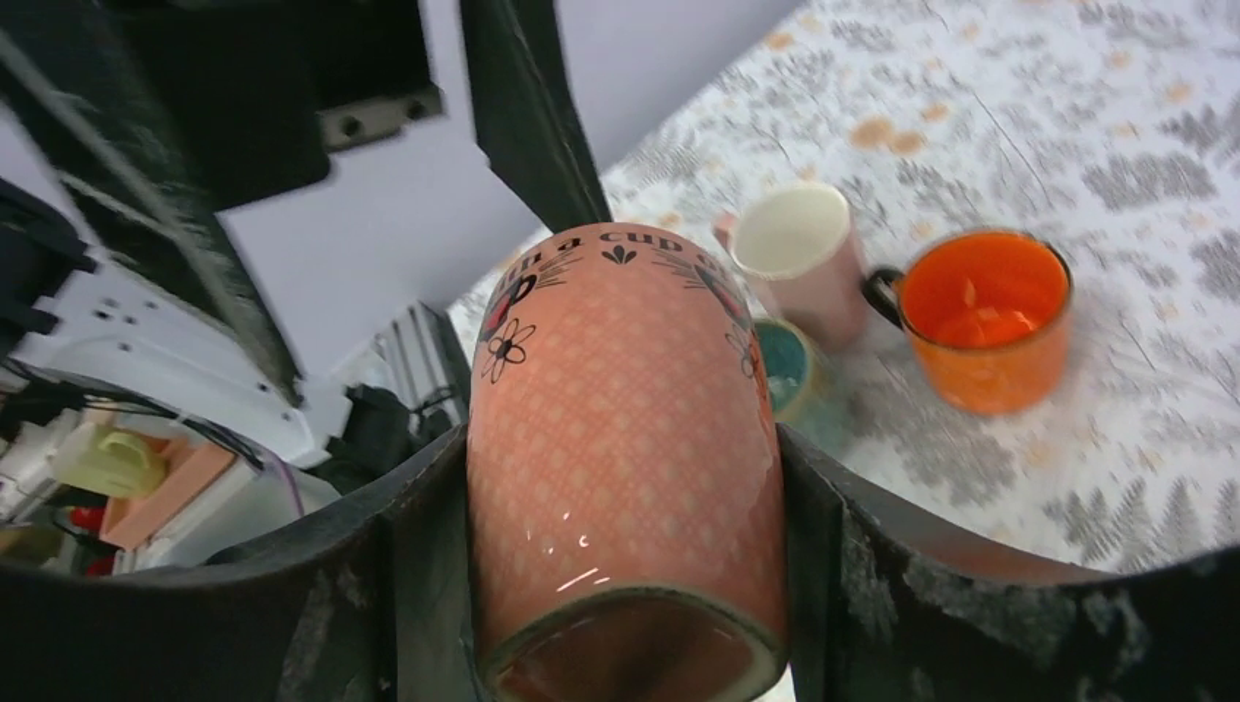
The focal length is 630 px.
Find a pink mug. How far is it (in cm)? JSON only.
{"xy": [790, 240], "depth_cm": 43.4}
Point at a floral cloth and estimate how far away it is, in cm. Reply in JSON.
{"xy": [1036, 116], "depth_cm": 50.7}
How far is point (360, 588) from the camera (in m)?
0.077
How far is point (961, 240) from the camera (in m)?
0.385
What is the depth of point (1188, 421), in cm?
35.1
